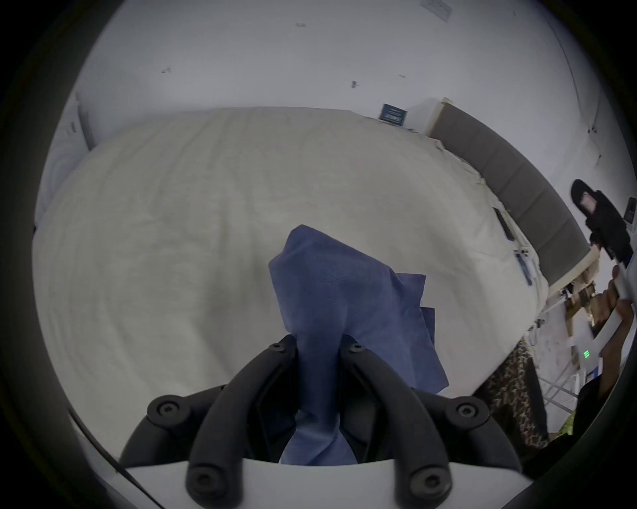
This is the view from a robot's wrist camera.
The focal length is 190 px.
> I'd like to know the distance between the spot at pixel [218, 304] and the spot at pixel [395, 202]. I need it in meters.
0.391
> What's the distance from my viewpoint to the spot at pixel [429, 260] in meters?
0.318
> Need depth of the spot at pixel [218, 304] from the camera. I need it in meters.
0.203
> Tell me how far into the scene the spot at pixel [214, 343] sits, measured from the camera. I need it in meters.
0.177
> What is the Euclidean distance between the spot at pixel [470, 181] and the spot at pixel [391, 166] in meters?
0.508
